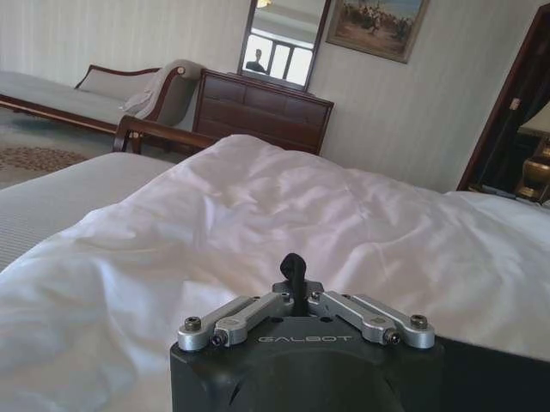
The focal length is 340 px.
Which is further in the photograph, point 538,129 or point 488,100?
point 488,100

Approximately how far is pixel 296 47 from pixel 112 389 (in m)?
3.36

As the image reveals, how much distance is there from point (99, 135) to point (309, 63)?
216.0 centimetres

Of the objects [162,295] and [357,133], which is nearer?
[162,295]

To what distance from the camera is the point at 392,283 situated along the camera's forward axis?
546mm

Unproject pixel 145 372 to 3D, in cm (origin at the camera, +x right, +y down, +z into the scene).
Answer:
(-11.6, 14.4, 29.8)

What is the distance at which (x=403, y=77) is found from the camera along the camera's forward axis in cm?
325.1

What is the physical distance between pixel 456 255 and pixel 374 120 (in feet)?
9.43

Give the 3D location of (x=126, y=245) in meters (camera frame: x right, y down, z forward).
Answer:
(-0.186, 0.043, 0.417)

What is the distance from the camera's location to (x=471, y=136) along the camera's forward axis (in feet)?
11.17

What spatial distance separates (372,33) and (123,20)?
2340 mm

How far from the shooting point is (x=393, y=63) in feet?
10.53

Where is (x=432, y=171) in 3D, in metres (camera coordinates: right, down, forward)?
(1.633, -0.414, 3.537)

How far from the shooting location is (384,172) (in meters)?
3.56

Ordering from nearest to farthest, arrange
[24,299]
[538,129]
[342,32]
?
[24,299] → [538,129] → [342,32]

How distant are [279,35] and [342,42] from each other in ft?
1.94

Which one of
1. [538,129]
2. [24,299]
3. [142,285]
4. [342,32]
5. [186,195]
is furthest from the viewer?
[342,32]

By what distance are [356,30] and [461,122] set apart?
1.39 meters

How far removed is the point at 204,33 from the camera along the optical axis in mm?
3180

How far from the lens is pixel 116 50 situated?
3.25 m

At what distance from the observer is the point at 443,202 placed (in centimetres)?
133.3

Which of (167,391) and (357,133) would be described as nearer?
(167,391)

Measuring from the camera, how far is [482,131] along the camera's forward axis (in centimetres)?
332.3
